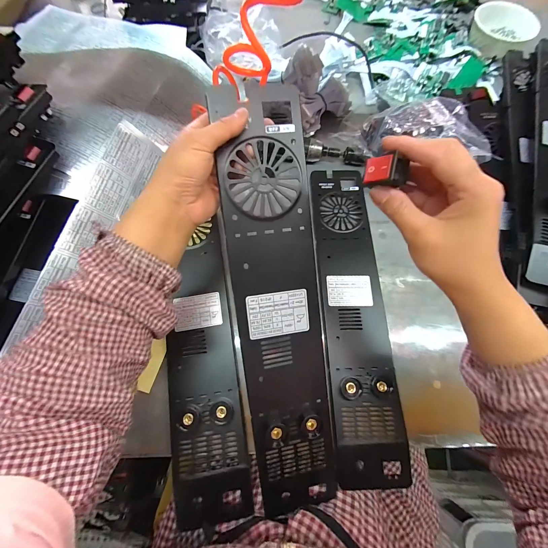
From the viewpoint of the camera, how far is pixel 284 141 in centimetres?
27.3

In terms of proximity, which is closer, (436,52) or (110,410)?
(110,410)

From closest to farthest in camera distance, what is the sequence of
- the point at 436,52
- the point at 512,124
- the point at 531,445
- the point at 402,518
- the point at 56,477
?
the point at 56,477 → the point at 531,445 → the point at 402,518 → the point at 512,124 → the point at 436,52

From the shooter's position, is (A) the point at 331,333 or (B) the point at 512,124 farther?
(B) the point at 512,124

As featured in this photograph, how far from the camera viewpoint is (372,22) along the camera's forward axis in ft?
2.173

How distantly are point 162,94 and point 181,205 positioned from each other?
1.222 feet

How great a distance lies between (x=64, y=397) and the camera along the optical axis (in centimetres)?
20.8

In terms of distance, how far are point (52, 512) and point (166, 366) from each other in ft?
0.670

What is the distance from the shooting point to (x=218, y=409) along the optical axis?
0.355 m

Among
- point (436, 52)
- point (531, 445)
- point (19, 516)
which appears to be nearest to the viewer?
point (19, 516)

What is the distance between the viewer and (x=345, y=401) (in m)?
0.362

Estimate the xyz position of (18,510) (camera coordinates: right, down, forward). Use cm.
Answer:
(-16.2, 15.0, 16.4)

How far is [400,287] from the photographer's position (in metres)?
0.431

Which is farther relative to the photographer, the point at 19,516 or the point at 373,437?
the point at 373,437

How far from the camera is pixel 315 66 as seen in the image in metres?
0.486

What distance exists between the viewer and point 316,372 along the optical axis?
31.7 cm

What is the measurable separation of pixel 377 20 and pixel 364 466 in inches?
37.83

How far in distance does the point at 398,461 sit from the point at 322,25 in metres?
0.964

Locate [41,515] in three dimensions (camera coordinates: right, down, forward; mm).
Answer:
(-150, 156, 167)

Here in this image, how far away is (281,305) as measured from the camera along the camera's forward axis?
29.5cm

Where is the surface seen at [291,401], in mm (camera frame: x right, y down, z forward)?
(21, 154, 314)

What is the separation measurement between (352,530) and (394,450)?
0.104m
